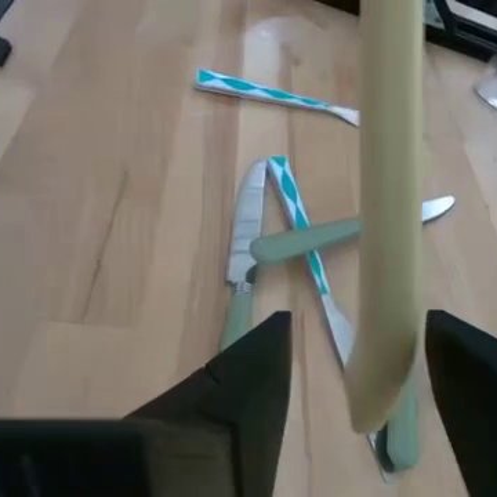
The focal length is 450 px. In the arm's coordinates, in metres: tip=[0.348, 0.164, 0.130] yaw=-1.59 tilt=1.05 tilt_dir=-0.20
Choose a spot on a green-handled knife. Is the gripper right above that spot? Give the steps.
Green-handled knife: pixel (251, 193)
Spot straight below the gripper: (356, 326)
Error right in the picture ≈ -0.014 m
Error up in the picture ≈ 0.172 m
Picture right, in the arm's axes = (cos(yaw), sin(yaw)) = (cos(-1.59), sin(-1.59)) = (-0.019, -1.000)
Picture up, in the arm's axes = (-sin(yaw), cos(yaw)) = (1.000, -0.019)
Move = error right × picture right + error up × picture up = -0.014 × (-0.019, -1.000) + 0.172 × (1.000, -0.019) = (0.172, 0.011) m
Target = tip + move = (0.348, 0.164) + (0.172, 0.011) = (0.520, 0.175) m
Distance to move = √(0.172² + 0.011²) = 0.172 m
Lined up (within 0.02 m)? 0.172 ≥ 0.02, so no
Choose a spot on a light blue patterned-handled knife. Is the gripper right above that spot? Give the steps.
Light blue patterned-handled knife: pixel (211, 82)
Spot straight below the gripper: (356, 326)
Error right in the picture ≈ -0.059 m
Error up in the picture ≈ 0.285 m
Picture right, in the arm's axes = (cos(yaw), sin(yaw)) = (cos(-1.59), sin(-1.59)) = (-0.019, -1.000)
Picture up, in the arm's axes = (-sin(yaw), cos(yaw)) = (1.000, -0.019)
Move = error right × picture right + error up × picture up = -0.059 × (-0.019, -1.000) + 0.285 × (1.000, -0.019) = (0.286, 0.054) m
Target = tip + move = (0.348, 0.164) + (0.286, 0.054) = (0.634, 0.218) m
Distance to move = √(0.286² + 0.054²) = 0.291 m
Lined up (within 0.02 m)? 0.291 ≥ 0.02, so no
